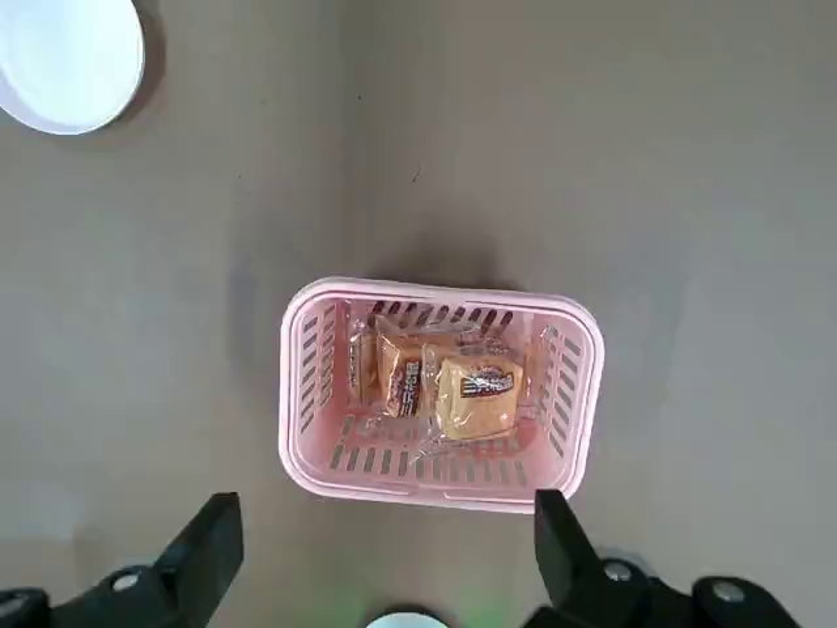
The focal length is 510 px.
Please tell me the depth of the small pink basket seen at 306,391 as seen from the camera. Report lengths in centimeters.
47 cm

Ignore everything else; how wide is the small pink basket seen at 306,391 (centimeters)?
27 cm

